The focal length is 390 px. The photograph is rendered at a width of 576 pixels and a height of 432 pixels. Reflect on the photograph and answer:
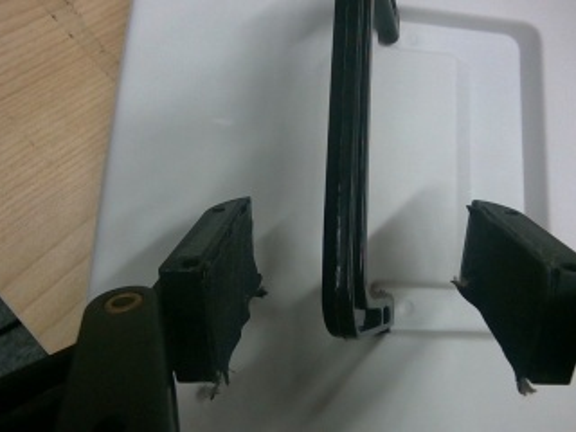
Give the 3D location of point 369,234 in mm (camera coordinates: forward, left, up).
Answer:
(130, -28, -6)

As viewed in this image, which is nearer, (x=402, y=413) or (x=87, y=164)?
(x=402, y=413)

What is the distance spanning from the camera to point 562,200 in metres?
0.135

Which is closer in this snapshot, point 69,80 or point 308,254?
point 308,254

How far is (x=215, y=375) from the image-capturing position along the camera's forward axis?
0.076 metres

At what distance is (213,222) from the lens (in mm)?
88

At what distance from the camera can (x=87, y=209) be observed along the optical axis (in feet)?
0.497

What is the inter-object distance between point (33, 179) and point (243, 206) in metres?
0.102

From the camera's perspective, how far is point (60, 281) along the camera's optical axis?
0.482 ft

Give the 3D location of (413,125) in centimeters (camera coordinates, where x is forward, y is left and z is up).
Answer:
(13.8, -4.5, 3.3)

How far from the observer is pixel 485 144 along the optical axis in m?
0.139

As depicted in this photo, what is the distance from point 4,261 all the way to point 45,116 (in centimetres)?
5.6

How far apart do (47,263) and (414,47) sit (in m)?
0.157

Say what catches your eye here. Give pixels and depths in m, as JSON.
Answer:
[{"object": "flat white plastic lid", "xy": [483, 135], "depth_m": 0.140}]

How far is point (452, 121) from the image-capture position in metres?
0.139

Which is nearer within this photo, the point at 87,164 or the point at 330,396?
the point at 330,396

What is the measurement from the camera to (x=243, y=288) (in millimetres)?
93

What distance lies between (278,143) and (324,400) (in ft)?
0.276
